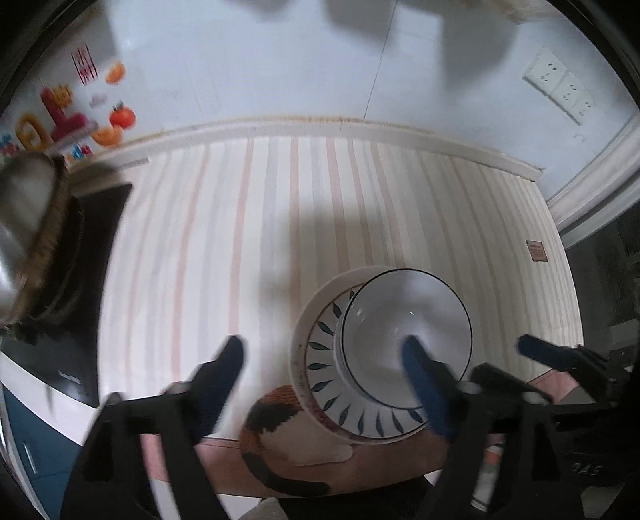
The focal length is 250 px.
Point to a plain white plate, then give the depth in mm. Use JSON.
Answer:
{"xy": [315, 300], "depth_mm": 259}

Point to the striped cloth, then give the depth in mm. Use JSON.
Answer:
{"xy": [239, 239], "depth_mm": 321}

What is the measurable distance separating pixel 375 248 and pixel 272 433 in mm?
277

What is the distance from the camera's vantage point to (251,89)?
0.29m

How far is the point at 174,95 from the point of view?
265 mm

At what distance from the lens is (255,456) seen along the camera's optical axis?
0.749 feet

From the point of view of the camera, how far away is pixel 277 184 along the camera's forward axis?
1.176 ft

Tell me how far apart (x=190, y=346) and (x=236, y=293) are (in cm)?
9.3

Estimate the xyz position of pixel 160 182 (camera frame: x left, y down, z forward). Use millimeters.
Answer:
(286, -157, 345)

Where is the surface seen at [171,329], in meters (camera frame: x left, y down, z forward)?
(0.196, 0.076, 0.270)

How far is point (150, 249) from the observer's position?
30.3 centimetres

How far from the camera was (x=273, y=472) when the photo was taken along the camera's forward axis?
8.76 inches

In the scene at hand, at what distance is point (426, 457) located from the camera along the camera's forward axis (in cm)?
24.1

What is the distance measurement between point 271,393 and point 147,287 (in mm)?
224

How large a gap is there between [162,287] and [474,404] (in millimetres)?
354

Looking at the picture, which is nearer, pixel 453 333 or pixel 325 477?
pixel 453 333

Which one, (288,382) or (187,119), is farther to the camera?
(187,119)

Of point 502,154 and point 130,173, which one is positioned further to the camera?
point 502,154

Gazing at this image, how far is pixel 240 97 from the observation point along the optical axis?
1.000 feet
